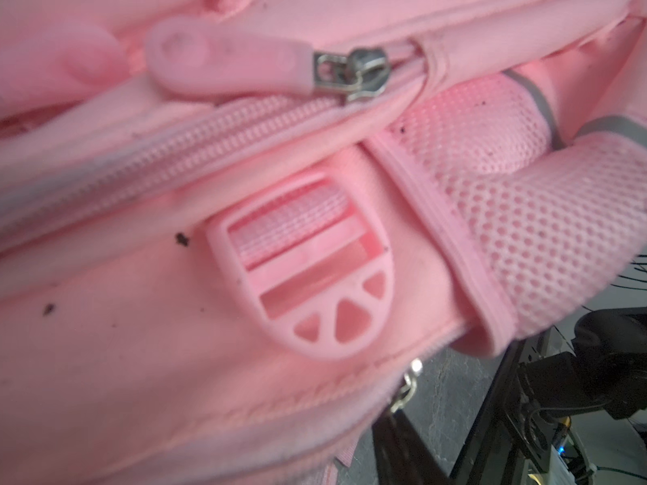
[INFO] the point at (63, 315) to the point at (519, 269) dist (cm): 9.8
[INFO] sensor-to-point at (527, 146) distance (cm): 7.7
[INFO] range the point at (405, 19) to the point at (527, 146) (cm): 4.7
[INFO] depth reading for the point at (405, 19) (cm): 6.9
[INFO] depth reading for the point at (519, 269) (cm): 6.2
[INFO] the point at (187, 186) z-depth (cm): 5.6
